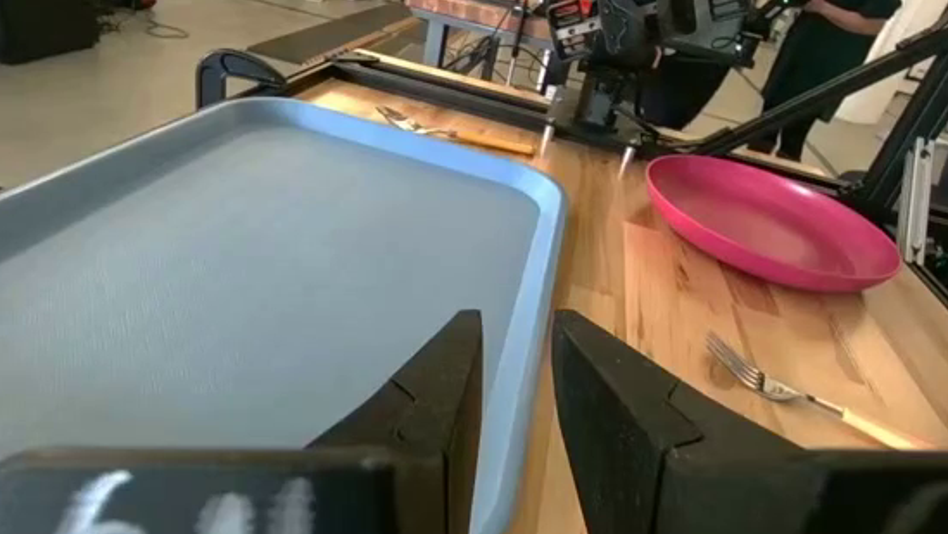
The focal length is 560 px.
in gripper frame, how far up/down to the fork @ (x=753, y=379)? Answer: 16 centimeters down.
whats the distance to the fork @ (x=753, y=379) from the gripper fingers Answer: 34 centimeters.
